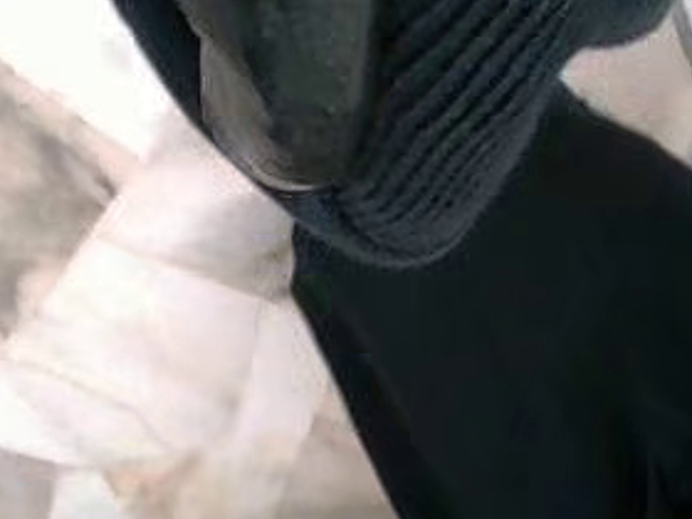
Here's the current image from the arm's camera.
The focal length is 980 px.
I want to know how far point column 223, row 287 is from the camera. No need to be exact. Its depth is about 1.07 metres.
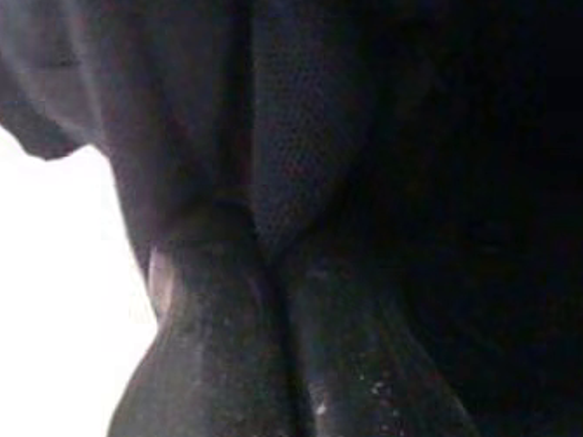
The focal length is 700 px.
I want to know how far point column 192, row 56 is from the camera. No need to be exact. Its depth is about 0.08 metres.
